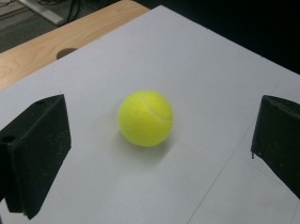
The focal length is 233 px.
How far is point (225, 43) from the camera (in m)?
0.469
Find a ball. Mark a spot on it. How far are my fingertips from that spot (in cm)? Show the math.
Where the fingertips would meet: at (157, 117), depth: about 10.8 cm
Ball: at (145, 119), depth: about 25.0 cm
Ahead = object depth - fingertip depth = 25.0 - 10.8 = 14.2 cm
Right of the fingertips: about -0.6 cm
Down from the fingertips: about -0.5 cm
Straight-line distance = sqrt(ahead^2 + right^2 + down^2) = sqrt(14.2^2 + (-0.6)^2 + (-0.5)^2) = 14.2 cm
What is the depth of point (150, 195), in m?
0.258
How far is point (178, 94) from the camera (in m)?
0.363
